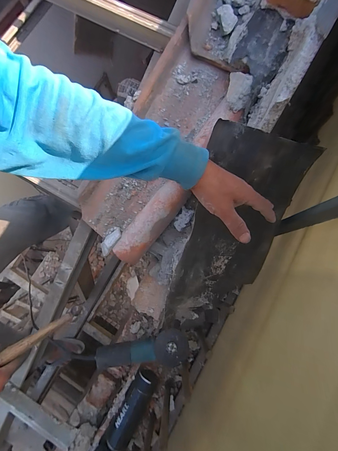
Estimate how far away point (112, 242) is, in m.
0.549
